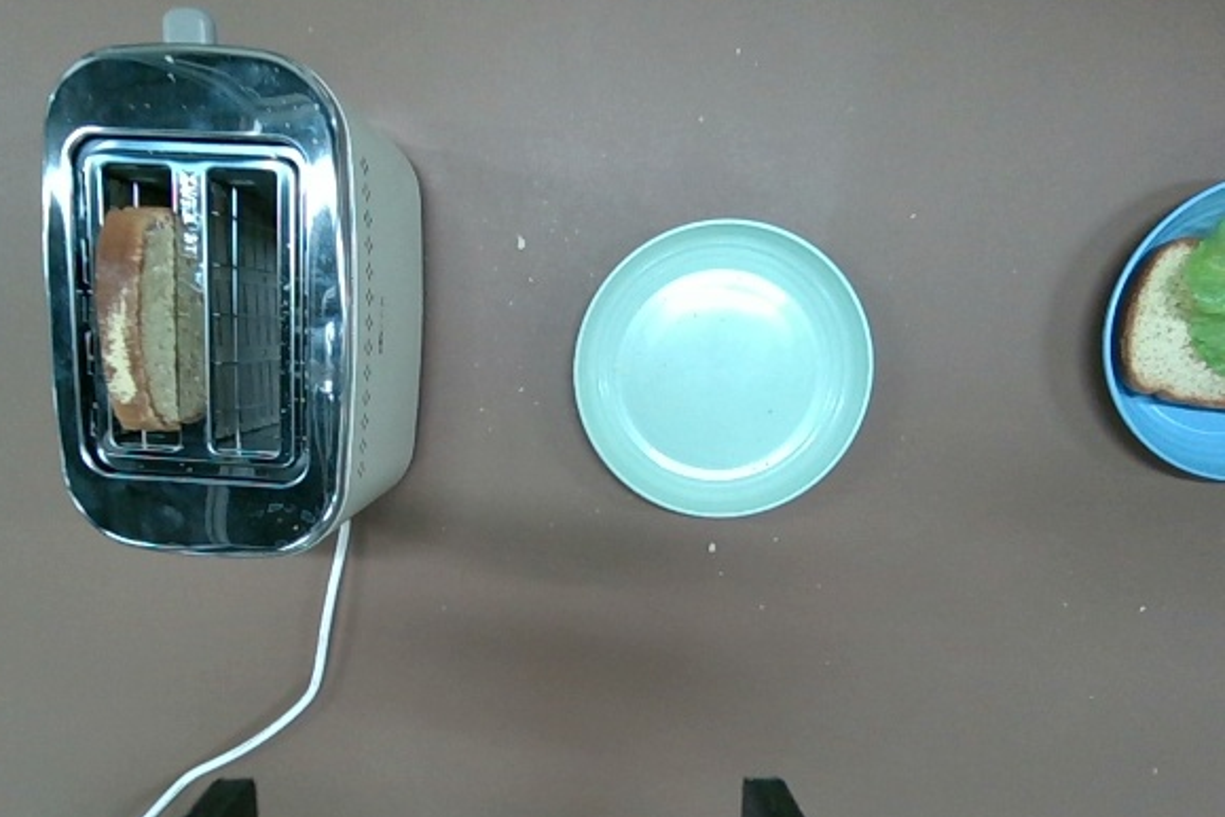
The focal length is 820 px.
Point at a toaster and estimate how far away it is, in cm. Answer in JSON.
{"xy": [229, 299], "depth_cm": 42.5}
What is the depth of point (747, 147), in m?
0.543
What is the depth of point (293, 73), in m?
0.379
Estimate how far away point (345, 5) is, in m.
0.541
